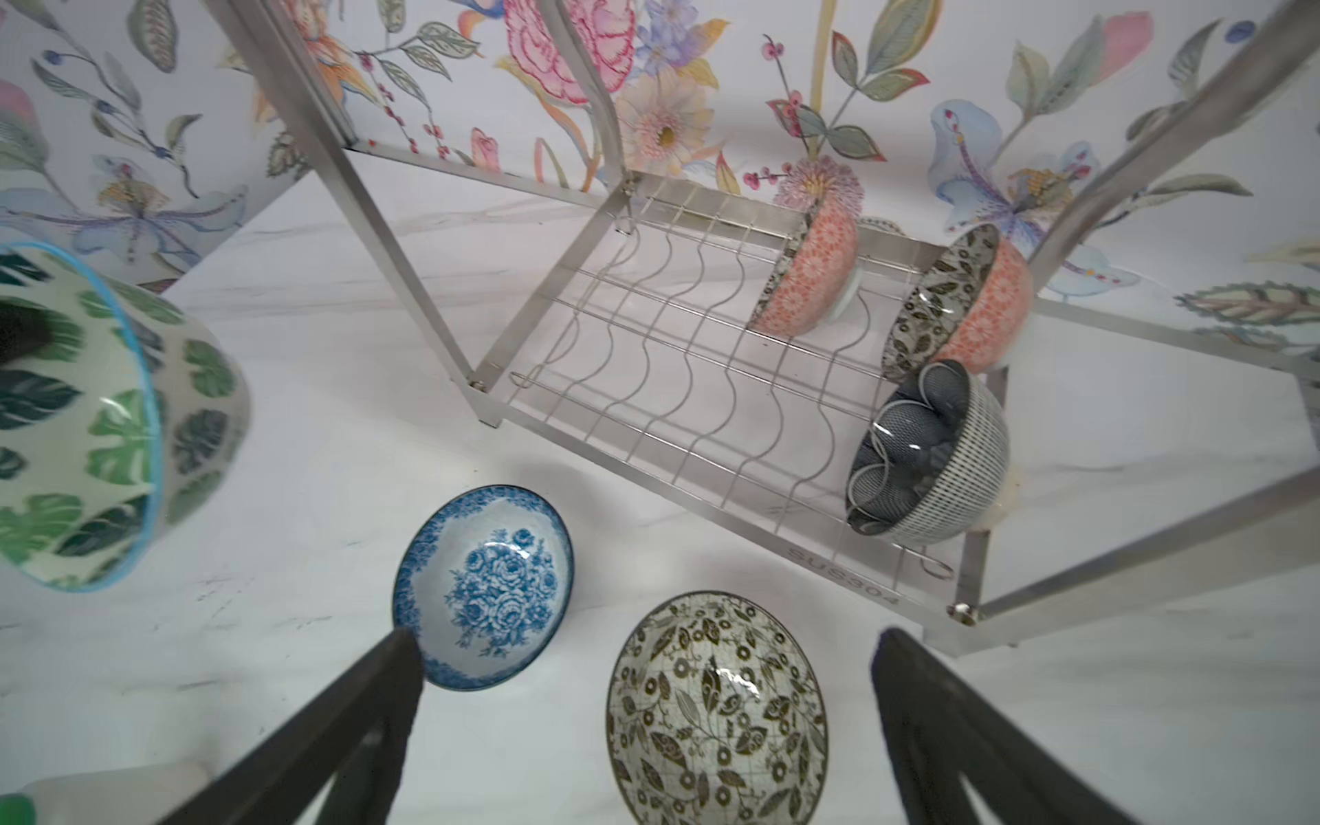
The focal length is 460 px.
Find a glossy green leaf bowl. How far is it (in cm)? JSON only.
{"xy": [126, 408], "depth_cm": 21.6}
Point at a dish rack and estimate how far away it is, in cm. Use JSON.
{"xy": [625, 365], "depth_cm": 44.3}
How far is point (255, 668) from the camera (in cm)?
33.4
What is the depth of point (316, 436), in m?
0.432
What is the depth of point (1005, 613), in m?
0.225
